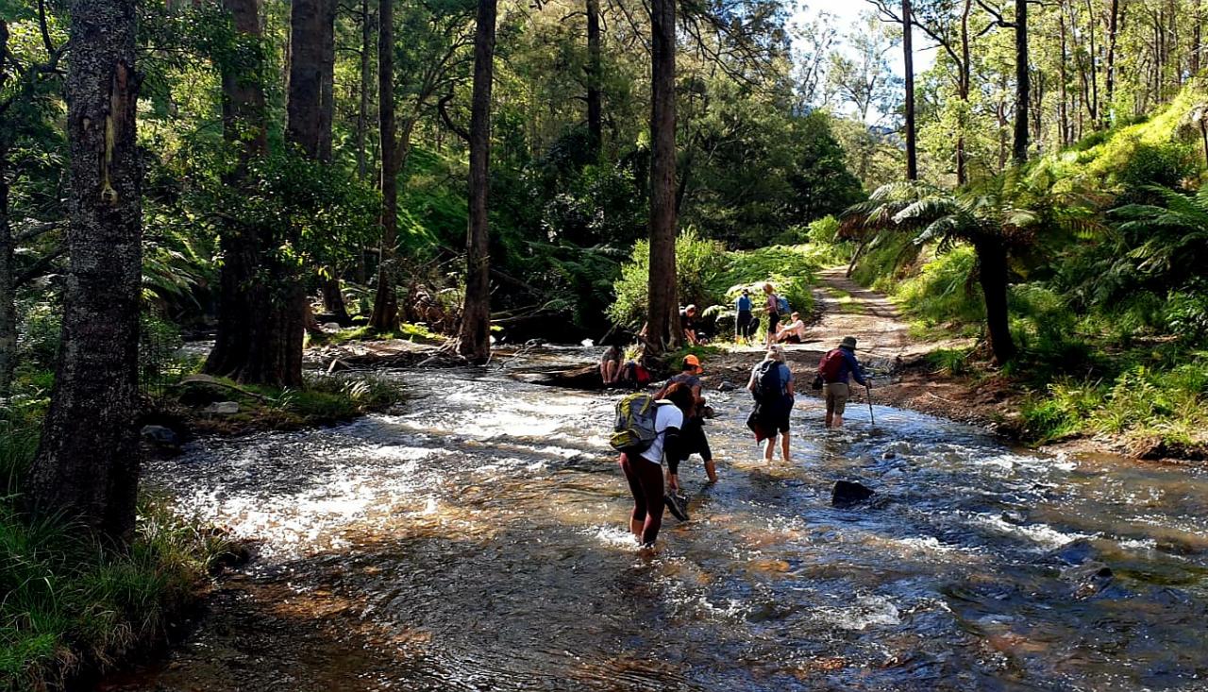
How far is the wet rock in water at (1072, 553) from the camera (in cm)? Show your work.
Edge pixels: (1057, 562), (1091, 545)
Actual span ≈ 32.0 cm
Span in pixels = √((1091 - 1057)² + (562 - 545)²) = 38 px
Focal length ≈ 800 px
Depth = focal length × actual span / span in pixels = 800 × 32.0 / 38 = 673.7 cm
